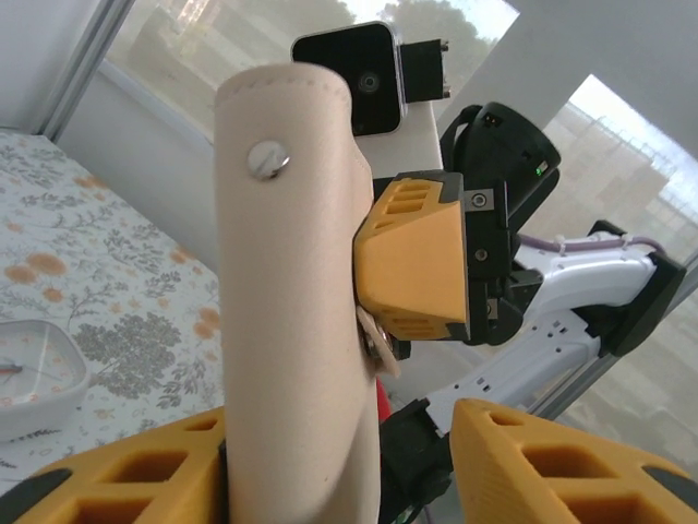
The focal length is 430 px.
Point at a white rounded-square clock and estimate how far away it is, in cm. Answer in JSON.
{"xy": [45, 371], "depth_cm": 34.6}
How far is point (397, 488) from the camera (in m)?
0.448
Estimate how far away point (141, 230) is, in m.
0.707
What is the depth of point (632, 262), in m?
0.393
